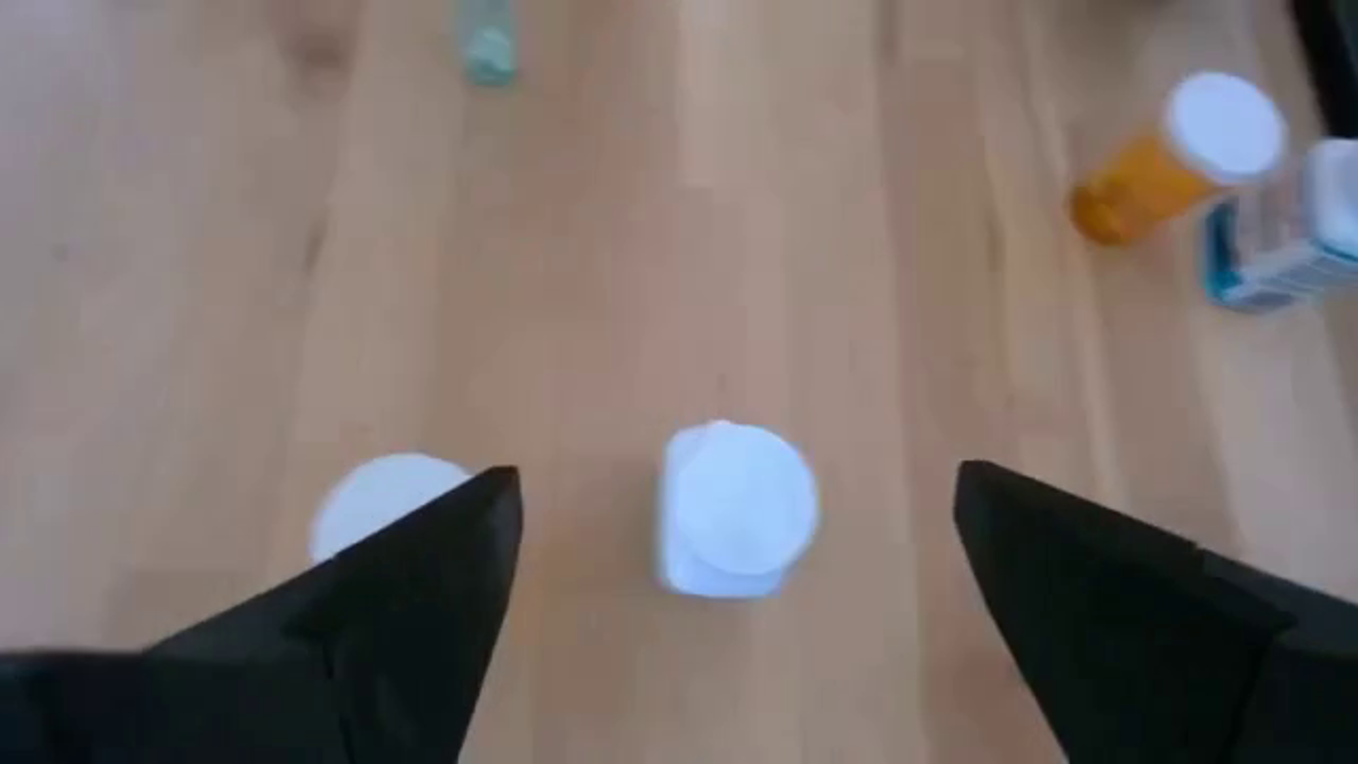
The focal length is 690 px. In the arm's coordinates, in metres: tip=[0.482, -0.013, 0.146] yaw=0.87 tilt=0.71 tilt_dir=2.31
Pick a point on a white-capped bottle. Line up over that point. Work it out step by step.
White-capped bottle: pixel (739, 510)
Spot straight below the gripper: (690, 540)
Offset right in the picture ≈ 0.012 m
Offset up in the picture ≈ 0.007 m
Picture right, in the arm's axes = (cos(yaw), sin(yaw)) = (cos(0.87), sin(0.87)) = (0.645, 0.764)
Picture up, in the arm's axes = (-sin(yaw), cos(yaw)) = (-0.764, 0.645)
Move = offset right * picture right + offset up * picture up = 0.012 * (0.645, 0.764) + 0.007 * (-0.764, 0.645) = (0.002, 0.014) m
New position = tip + move = (0.482, -0.013) + (0.002, 0.014) = (0.484, 0.001) m
Length of the move = sqrt(0.002^2 + 0.014^2) = 0.014 m
Already lined up (within 0.02 m)? 0.014 < 0.02, so yes
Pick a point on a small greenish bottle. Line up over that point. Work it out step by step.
Small greenish bottle: pixel (489, 43)
Spot straight below the gripper: (690, 540)
Offset right in the picture ≈ -0.079 m
Offset up in the picture ≈ 0.210 m
Picture right, in the arm's axes = (cos(yaw), sin(yaw)) = (cos(0.87), sin(0.87)) = (0.645, 0.764)
Picture up, in the arm's axes = (-sin(yaw), cos(yaw)) = (-0.764, 0.645)
Move = offset right * picture right + offset up * picture up = -0.079 * (0.645, 0.764) + 0.210 * (-0.764, 0.645) = (-0.211, 0.075) m
New position = tip + move = (0.482, -0.013) + (-0.211, 0.075) = (0.271, 0.062) m
Length of the move = sqrt((-0.211)^2 + 0.075^2) = 0.224 m
Already lined up (within 0.02 m)? 0.224 >= 0.02, so no
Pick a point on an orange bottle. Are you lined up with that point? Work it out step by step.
Orange bottle: pixel (1174, 158)
Spot straight below the gripper: (690, 540)
Offset right in the picture ≈ 0.188 m
Offset up in the picture ≈ 0.147 m
Picture right, in the arm's axes = (cos(yaw), sin(yaw)) = (cos(0.87), sin(0.87)) = (0.645, 0.764)
Picture up, in the arm's axes = (-sin(yaw), cos(yaw)) = (-0.764, 0.645)
Move = offset right * picture right + offset up * picture up = 0.188 * (0.645, 0.764) + 0.147 * (-0.764, 0.645) = (0.009, 0.238) m
New position = tip + move = (0.482, -0.013) + (0.009, 0.238) = (0.491, 0.225) m
Length of the move = sqrt(0.009^2 + 0.238^2) = 0.238 m
Lined up (within 0.02 m)? 0.238 >= 0.02, so no
